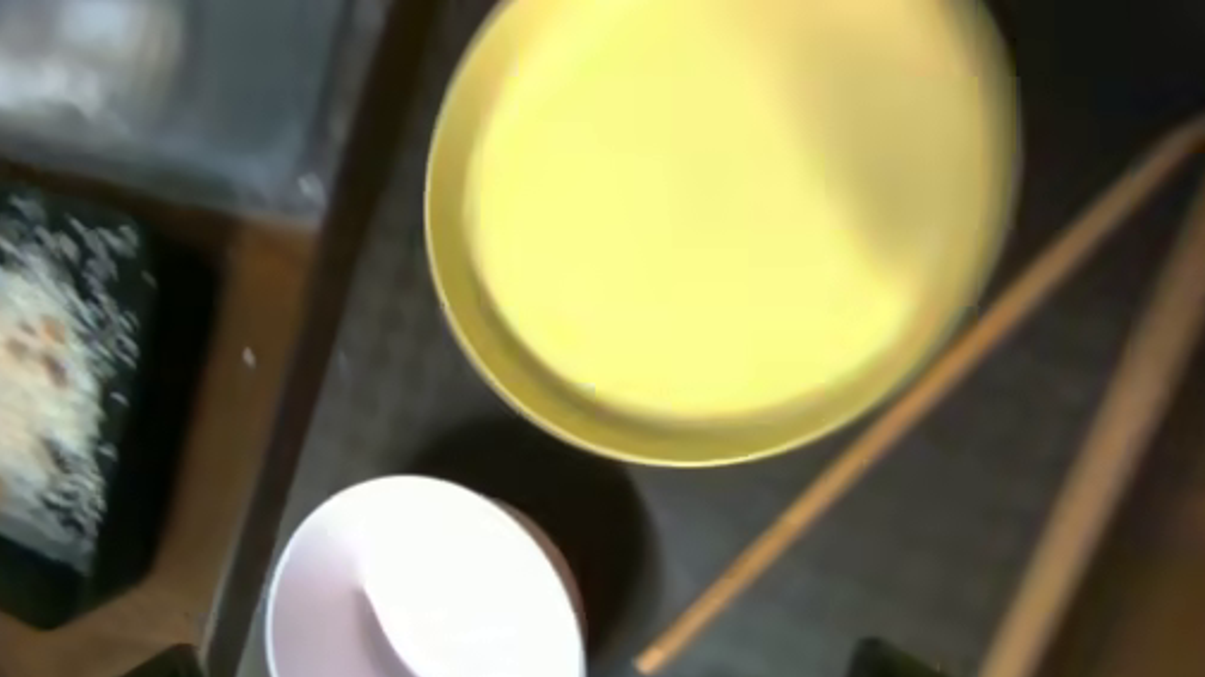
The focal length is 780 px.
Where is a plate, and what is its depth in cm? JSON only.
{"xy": [713, 216], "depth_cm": 26.6}
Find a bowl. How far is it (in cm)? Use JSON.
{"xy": [424, 647], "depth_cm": 30.8}
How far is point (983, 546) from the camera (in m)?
0.242
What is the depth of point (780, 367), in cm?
25.9
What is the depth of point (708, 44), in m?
0.264
